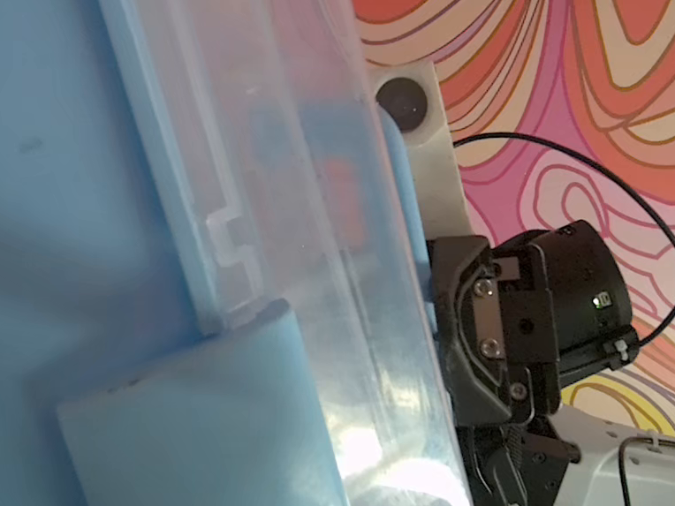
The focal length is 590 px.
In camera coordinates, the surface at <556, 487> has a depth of 33.5 cm.
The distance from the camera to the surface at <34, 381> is 10.3 cm.
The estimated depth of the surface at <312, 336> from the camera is 12.2 cm.
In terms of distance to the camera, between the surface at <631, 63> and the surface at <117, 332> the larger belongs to the surface at <631, 63>.
